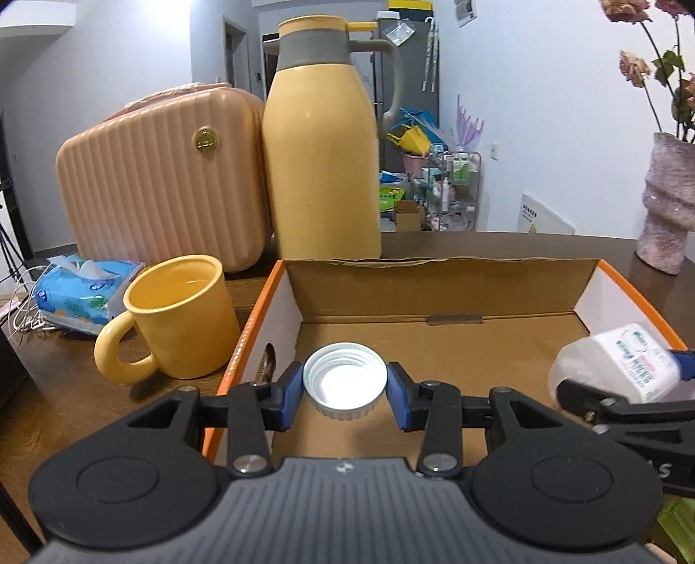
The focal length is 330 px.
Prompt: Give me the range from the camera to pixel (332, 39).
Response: 27.9 cm

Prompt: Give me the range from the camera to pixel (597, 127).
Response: 71.2 cm

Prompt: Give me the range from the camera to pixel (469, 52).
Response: 158.5 cm

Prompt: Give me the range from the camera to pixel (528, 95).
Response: 108.4 cm

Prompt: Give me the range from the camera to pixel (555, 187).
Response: 103.6 cm

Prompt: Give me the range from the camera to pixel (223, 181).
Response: 33.0 cm

